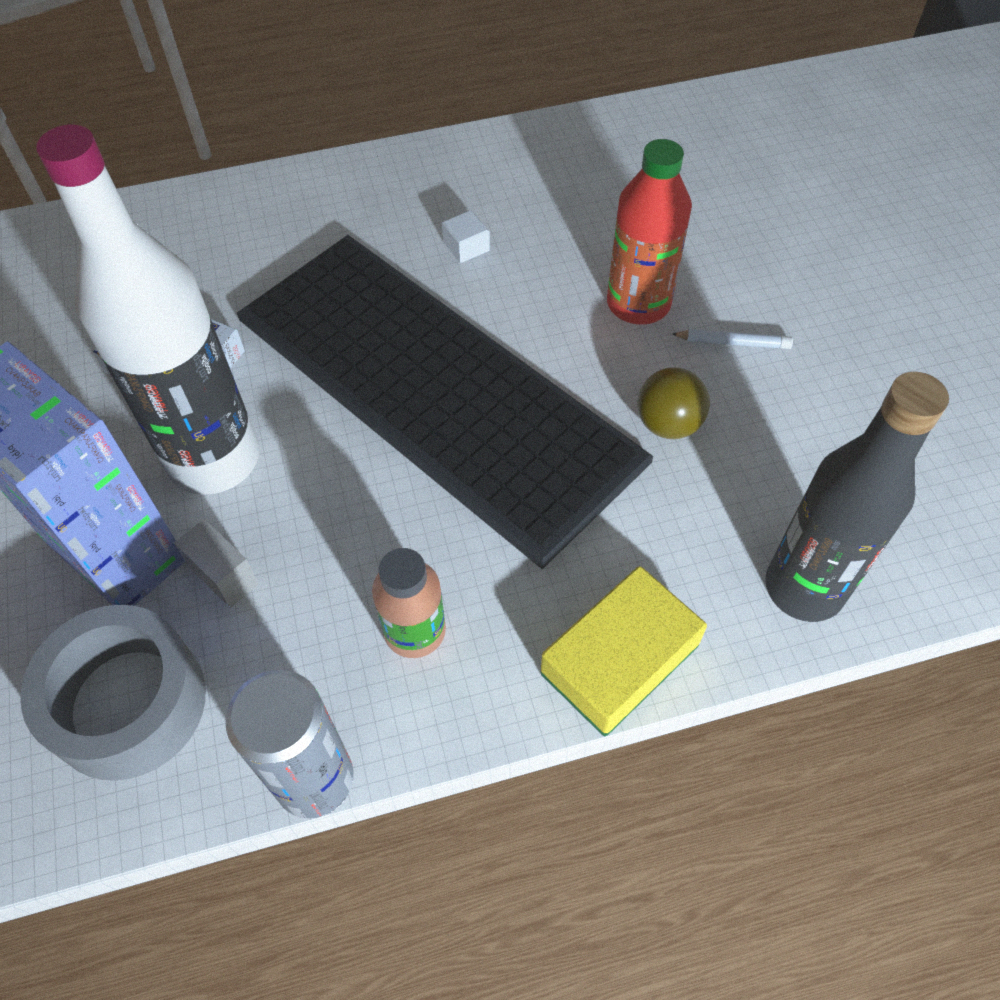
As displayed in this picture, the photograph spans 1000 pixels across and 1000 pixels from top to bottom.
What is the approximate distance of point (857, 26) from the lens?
98.81 inches

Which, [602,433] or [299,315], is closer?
[602,433]

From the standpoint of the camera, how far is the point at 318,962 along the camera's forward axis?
1.381 metres

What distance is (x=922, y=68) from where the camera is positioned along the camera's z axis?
40.40 inches

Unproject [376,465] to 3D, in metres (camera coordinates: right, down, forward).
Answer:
(-0.098, -0.028, 0.772)

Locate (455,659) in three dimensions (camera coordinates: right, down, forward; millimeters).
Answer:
(-32, 113, 686)

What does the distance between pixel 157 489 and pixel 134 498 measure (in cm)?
12.5

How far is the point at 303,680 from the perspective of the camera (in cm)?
54.0

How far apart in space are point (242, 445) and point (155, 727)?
227 millimetres

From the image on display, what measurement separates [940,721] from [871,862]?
265mm

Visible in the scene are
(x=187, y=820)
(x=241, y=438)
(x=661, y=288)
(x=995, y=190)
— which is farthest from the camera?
(x=995, y=190)

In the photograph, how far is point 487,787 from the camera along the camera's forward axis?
1.507 m

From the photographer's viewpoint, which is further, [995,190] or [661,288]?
[995,190]

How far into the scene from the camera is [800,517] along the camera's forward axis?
2.064 ft

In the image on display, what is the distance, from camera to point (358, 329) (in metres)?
0.823

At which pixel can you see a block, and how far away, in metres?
[466, 236], 0.866 metres

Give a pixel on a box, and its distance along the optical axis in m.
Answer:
[78,486], 0.592 m

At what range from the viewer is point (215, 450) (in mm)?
717

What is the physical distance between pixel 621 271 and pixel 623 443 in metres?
0.152
